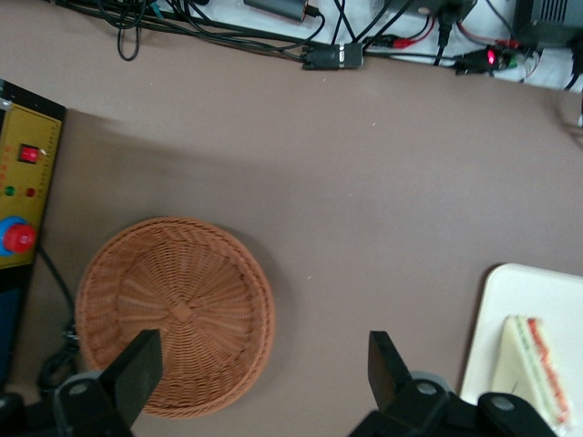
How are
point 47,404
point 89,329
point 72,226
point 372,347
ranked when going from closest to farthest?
point 47,404, point 372,347, point 89,329, point 72,226

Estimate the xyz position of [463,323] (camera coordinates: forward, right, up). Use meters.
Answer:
(0.538, 0.259, -0.154)

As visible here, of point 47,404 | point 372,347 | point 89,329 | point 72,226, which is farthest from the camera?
point 72,226

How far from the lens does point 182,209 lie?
557mm

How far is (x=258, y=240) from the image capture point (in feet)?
1.810

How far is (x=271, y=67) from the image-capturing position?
21.56 inches

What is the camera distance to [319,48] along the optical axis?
0.533 metres

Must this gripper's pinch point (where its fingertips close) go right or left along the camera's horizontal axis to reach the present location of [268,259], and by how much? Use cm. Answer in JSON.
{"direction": "left", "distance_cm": 2.8}

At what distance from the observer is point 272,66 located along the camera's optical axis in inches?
21.55

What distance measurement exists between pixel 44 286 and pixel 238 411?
37.5cm

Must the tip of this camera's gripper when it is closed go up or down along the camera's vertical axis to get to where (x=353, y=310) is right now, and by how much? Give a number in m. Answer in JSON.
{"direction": "down", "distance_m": 0.083}

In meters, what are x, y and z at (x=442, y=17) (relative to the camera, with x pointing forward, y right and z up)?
(0.510, 0.215, 0.299)

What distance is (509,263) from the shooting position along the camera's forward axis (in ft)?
1.746

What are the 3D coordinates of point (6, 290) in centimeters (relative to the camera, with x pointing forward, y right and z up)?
(52.2, -42.6, -10.1)

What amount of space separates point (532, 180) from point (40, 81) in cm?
78.6

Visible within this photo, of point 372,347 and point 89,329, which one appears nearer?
point 372,347

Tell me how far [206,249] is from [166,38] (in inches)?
13.40

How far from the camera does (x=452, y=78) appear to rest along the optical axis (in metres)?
0.533

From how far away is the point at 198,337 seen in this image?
21.43 inches

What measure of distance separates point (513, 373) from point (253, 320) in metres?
0.387

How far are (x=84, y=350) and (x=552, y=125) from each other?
0.770m

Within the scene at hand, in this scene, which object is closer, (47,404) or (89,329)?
(47,404)

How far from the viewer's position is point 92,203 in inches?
22.25

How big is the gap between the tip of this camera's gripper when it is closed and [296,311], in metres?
0.397

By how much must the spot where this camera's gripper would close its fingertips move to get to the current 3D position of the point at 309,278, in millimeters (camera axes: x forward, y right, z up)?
(385, 36, -33)

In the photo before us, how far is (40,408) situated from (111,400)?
0.018 metres
